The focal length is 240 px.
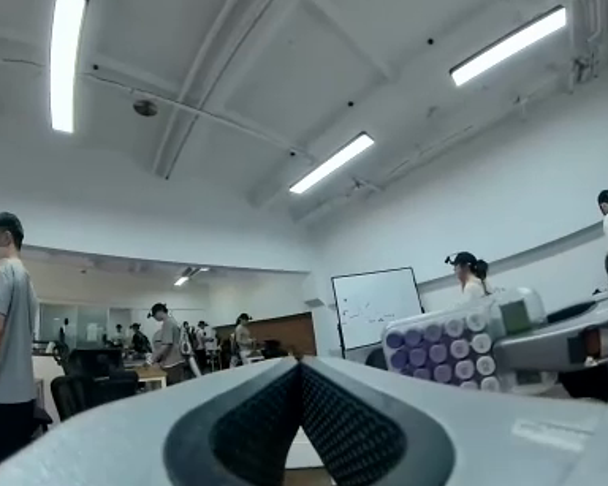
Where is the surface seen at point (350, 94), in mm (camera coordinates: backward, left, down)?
(-2325, -515, -1605)

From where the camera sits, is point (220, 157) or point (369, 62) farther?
point (220, 157)

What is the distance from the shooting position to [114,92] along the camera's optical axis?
1.786m

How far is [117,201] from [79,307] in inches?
119.83

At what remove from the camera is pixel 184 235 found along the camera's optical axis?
2.964 m

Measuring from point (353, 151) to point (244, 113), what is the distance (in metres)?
1.271

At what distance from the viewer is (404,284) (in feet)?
9.776

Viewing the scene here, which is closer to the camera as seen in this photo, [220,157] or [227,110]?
[227,110]

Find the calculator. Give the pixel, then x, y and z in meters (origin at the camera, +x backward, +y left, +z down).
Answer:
(463, 352), at (-0.189, -0.148, 0.100)

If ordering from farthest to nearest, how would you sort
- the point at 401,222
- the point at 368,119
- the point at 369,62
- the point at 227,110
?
the point at 401,222, the point at 368,119, the point at 227,110, the point at 369,62

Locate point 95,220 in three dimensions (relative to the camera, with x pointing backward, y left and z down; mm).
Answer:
(-2223, 2414, -263)

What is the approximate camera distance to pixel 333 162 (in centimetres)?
246.4

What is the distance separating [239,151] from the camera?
296.2cm

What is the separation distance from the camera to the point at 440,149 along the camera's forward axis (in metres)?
2.952

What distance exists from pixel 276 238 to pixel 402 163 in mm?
2288

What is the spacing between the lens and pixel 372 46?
180.8 cm

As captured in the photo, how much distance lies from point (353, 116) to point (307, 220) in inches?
87.84

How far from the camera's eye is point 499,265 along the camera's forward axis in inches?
93.37
